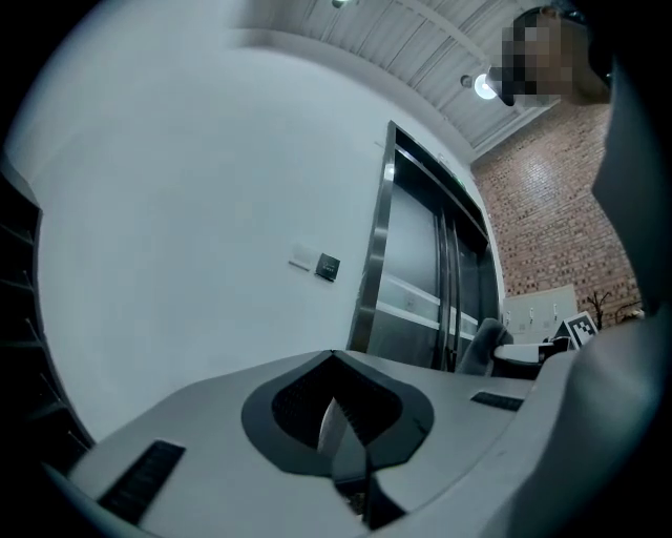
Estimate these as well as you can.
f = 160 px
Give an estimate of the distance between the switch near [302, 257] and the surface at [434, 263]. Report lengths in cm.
Taking depth into account, the switch near [302, 257] and the surface at [434, 263] are 114.9 cm apart.

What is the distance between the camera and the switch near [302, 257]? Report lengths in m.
The depth of the switch near [302, 257] is 0.569 m.

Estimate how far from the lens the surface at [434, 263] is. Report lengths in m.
Along the camera's viewing axis, the surface at [434, 263] is 1.220 m out.

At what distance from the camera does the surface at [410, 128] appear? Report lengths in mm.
Relative to the camera, the surface at [410, 128] sits at a depth of 1648 mm.

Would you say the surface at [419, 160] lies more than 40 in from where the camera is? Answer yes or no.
yes

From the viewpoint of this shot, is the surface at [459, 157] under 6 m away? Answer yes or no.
yes

